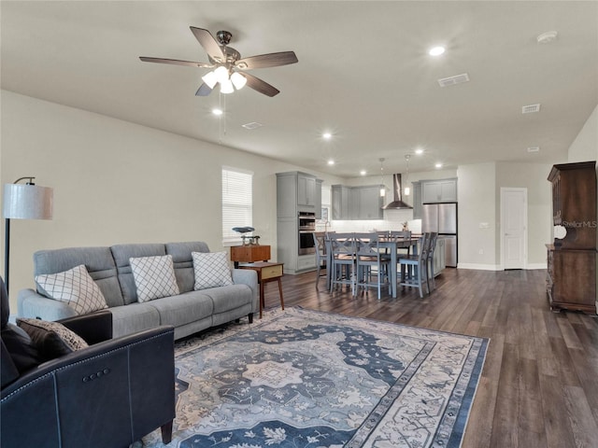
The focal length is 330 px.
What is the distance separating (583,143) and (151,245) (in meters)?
6.40

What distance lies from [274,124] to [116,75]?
2228 millimetres

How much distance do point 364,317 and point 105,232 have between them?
370cm

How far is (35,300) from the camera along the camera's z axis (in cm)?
246

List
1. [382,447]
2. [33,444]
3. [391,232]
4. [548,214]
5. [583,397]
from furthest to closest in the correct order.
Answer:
[548,214]
[391,232]
[583,397]
[382,447]
[33,444]

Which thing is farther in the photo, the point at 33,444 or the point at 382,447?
the point at 382,447

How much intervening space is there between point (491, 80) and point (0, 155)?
5413 millimetres

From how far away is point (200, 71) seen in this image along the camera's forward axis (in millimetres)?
3262

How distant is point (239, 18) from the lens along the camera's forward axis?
94.8 inches

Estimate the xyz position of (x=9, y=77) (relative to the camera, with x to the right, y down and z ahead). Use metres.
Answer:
(-2.99, -1.51, 3.38)

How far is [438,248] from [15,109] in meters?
7.25

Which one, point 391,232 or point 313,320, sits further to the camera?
point 391,232

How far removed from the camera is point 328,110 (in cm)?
437

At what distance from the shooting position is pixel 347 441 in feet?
5.74

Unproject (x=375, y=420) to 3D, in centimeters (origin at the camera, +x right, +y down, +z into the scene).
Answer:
(45, 117, 194)

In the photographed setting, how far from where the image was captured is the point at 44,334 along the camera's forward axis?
1.42 meters

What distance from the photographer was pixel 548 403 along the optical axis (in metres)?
2.09

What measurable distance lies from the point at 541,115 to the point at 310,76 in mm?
3463

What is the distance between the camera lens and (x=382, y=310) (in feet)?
14.3

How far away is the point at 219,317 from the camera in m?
3.39

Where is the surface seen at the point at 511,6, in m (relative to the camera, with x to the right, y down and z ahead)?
(1.47, -1.51, 2.26)

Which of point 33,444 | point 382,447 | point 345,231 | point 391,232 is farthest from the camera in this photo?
point 345,231
